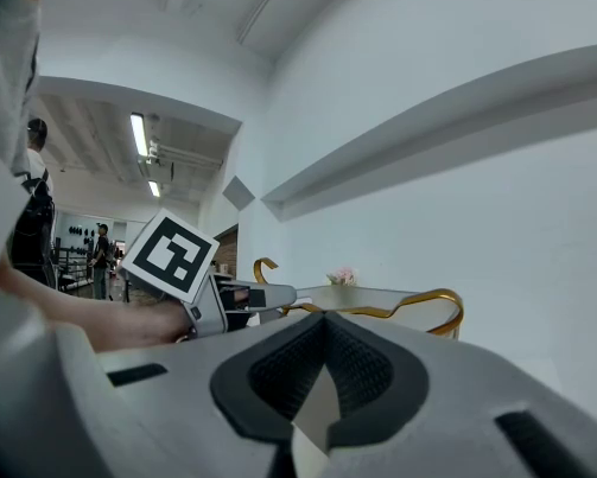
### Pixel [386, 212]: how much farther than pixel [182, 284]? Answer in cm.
Roughly 46.7 cm

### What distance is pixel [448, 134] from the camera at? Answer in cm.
Roughly 39.3 cm

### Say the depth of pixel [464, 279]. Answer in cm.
Roughly 37.3 cm

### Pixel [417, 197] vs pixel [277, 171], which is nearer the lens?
Pixel [417, 197]

